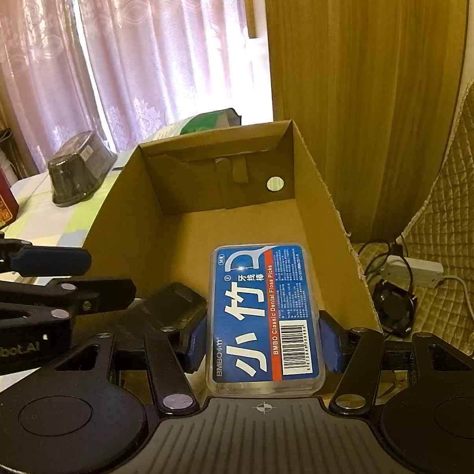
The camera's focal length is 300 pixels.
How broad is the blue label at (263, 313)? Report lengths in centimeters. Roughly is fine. ~4 cm
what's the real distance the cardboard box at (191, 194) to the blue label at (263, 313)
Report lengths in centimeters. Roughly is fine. ~32 cm
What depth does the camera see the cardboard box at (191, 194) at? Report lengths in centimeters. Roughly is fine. ~42 cm
